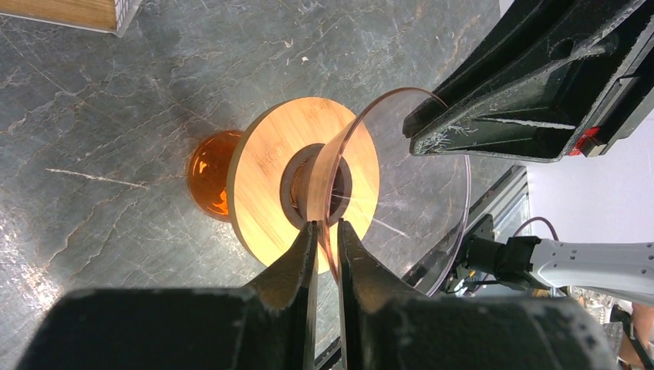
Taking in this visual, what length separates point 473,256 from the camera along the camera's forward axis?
628 mm

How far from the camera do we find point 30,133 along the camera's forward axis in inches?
9.14

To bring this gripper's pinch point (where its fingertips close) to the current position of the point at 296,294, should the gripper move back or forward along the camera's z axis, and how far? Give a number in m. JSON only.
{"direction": "back", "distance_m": 0.078}

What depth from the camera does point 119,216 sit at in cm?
27.2

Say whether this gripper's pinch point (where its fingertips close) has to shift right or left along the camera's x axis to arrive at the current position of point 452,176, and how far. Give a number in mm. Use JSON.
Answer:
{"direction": "right", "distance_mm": 73}

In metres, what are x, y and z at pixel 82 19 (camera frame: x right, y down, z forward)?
(-0.178, -0.119, 0.235)

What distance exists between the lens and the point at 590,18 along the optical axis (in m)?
0.129

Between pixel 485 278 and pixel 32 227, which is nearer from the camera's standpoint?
pixel 32 227

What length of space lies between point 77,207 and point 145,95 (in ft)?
0.338

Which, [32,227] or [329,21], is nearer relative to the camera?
[32,227]

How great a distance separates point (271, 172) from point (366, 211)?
0.221 feet

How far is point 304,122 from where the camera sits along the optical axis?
0.687 feet

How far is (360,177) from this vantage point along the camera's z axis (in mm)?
216

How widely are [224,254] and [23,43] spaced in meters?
0.224

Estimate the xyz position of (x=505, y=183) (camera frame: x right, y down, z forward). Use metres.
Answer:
(0.394, -0.004, 0.754)

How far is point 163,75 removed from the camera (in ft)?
0.926

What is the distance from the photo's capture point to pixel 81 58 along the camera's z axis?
0.804ft

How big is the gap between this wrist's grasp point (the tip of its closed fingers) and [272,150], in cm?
7.1

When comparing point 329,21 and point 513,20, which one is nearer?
point 513,20

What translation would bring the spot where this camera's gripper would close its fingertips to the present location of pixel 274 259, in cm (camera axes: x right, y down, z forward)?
(-3.4, 2.7, 5.8)

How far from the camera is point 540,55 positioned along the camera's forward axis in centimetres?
14.4

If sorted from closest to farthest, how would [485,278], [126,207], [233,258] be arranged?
1. [126,207]
2. [233,258]
3. [485,278]

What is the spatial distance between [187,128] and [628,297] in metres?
0.560

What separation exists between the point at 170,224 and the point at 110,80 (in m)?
0.127

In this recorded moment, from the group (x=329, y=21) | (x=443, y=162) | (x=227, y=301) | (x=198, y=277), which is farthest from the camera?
(x=329, y=21)

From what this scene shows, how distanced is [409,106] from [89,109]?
0.238 m

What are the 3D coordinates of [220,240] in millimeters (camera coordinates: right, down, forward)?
(-111, 54, 331)
